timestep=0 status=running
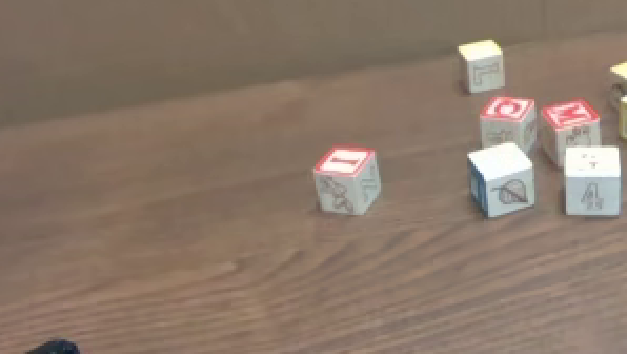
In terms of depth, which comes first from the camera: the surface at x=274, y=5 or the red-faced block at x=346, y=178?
the red-faced block at x=346, y=178
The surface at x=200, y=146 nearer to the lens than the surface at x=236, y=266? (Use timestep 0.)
no
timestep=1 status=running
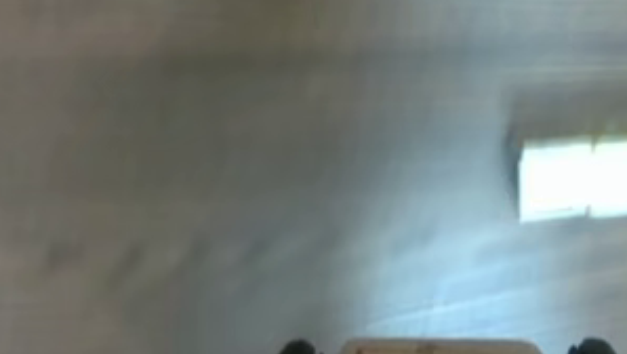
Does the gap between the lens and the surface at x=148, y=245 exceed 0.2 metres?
yes
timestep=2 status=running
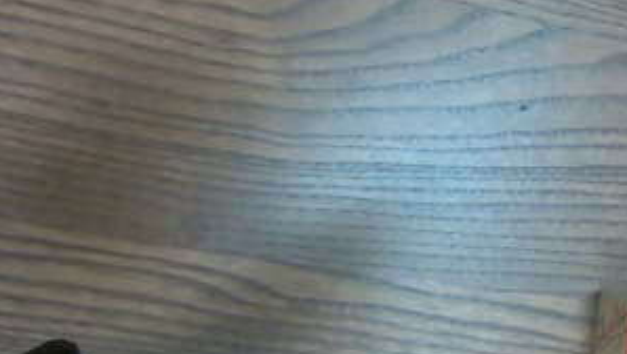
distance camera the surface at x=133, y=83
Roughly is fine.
0.28 metres
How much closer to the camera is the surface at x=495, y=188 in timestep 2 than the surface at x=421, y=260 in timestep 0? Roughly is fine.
0.09 metres
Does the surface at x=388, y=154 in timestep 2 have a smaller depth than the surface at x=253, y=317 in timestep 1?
yes
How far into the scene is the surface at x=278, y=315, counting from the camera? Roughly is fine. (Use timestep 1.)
0.36 metres
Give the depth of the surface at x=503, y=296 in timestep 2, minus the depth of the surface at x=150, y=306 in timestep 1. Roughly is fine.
-0.08 metres
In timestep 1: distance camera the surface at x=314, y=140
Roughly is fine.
0.32 metres
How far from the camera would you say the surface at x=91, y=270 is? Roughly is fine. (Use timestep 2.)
0.28 metres
